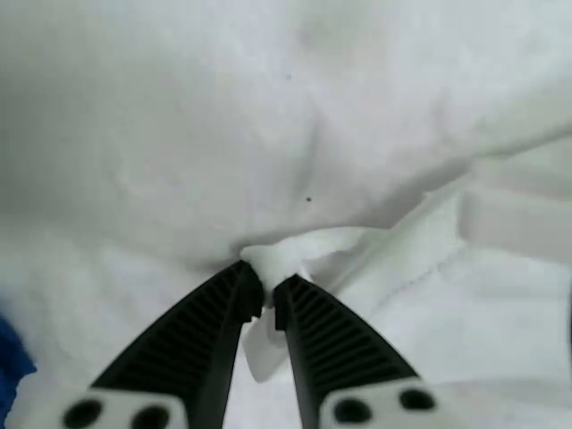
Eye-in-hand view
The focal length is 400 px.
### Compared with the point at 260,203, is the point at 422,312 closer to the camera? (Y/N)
N

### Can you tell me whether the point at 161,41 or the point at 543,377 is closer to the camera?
The point at 161,41

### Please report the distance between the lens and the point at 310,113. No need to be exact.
4 inches

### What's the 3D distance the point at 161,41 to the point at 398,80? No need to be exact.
2 inches

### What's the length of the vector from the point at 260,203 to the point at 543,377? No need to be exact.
6 inches

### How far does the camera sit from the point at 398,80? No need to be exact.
4 inches

